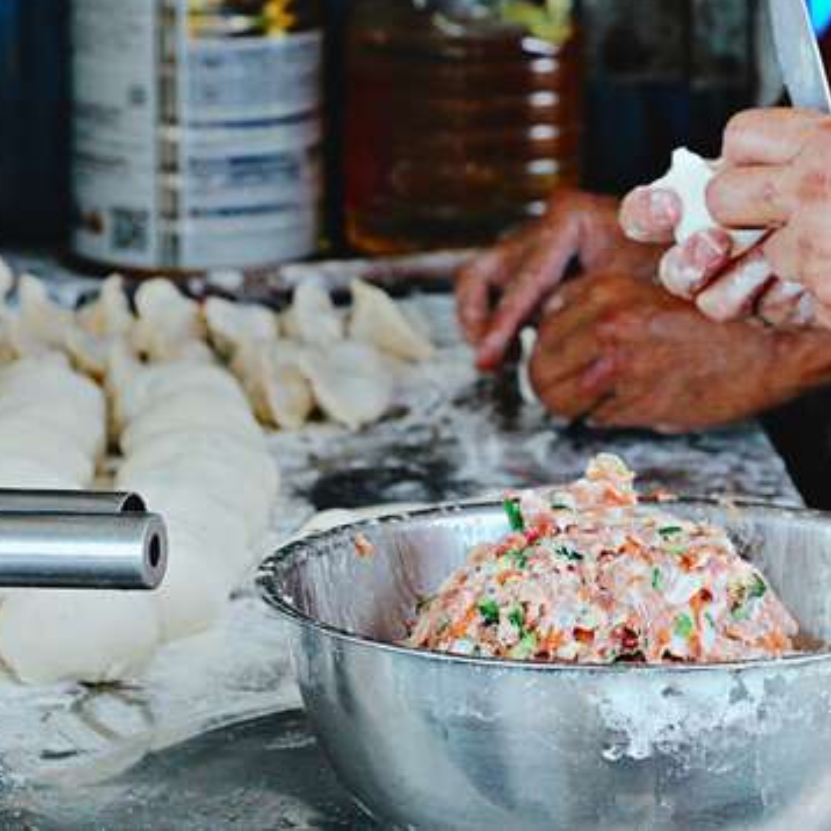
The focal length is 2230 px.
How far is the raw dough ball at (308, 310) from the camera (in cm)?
252.4
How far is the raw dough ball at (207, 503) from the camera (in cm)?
192.8
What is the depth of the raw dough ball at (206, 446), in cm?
202.9
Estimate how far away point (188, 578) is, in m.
1.691
